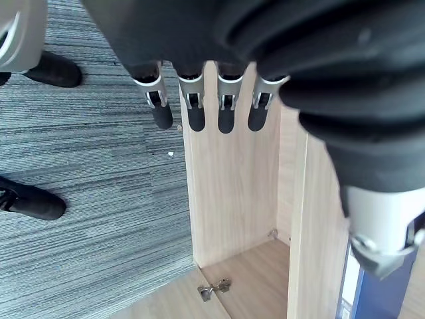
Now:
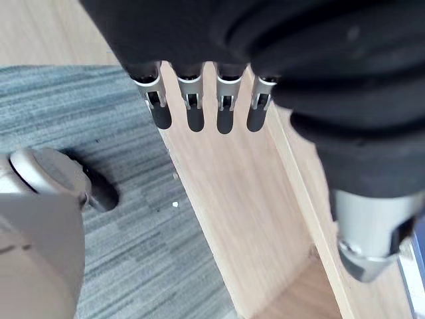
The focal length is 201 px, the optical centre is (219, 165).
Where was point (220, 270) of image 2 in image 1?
[190, 222]
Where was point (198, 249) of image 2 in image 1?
[178, 199]
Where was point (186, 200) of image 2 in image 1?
[181, 153]
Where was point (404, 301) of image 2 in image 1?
[336, 286]
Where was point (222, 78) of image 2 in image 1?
on the gripper
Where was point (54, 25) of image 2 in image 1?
out of view
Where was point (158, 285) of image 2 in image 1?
[134, 217]
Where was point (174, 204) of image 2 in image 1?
[169, 153]
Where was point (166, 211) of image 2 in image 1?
[160, 156]
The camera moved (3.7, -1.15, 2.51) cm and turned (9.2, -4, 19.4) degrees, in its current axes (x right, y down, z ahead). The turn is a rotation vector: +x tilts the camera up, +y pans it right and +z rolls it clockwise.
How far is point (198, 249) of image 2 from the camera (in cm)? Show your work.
In image 1: (178, 199)
Lens distortion: small
Without the rotation = (178, 199) rotated by (-9.2, 4, -19.4) degrees = (210, 242)
Parallax in x = 210 − 198 = 12 px
Pixels from centre = 210 − 219 = -9 px
Depth = (focal length × move right − pixels from centre × move ahead) ÷ parallax = (201 × 3.7 − (-9) × 2.51) ÷ 12 = (743.7 − (-22.59)) ÷ 12 = 766.29 ÷ 12 = 63.9 cm
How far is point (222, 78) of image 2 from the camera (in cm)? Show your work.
In image 1: it moves with the camera, so can't triangulate
Depth ≈ 12.2 cm
